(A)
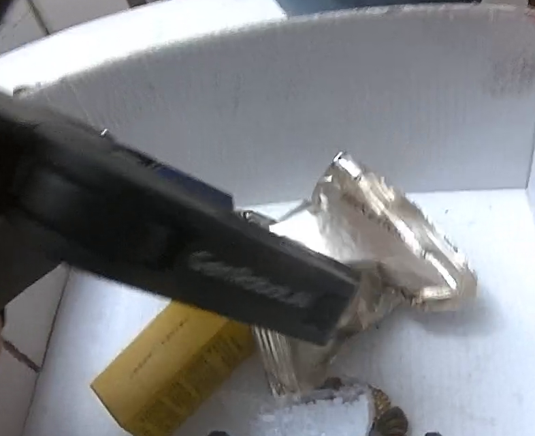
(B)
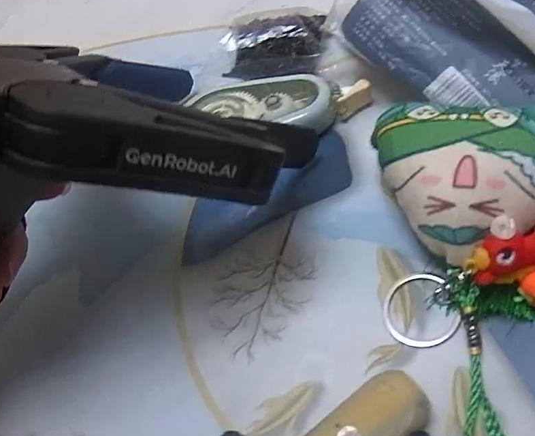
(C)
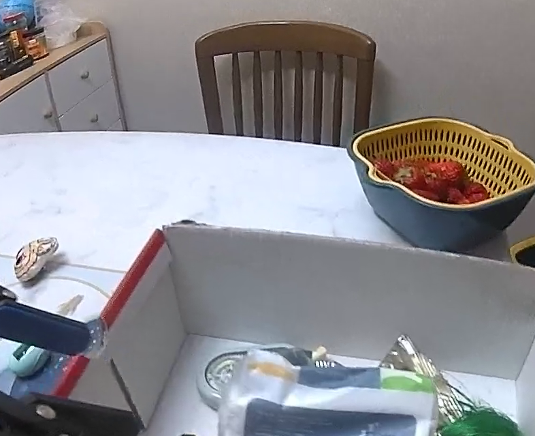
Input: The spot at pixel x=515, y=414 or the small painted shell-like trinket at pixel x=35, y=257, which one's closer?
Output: the spot at pixel x=515, y=414
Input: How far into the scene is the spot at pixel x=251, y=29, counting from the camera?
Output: 1223 millimeters
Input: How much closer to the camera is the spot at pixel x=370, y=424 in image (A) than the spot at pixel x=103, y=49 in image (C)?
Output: 1230 millimeters
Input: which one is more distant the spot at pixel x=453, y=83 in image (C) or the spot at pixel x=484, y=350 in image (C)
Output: the spot at pixel x=453, y=83 in image (C)
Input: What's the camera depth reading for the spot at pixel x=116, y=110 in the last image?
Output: 1512 millimeters
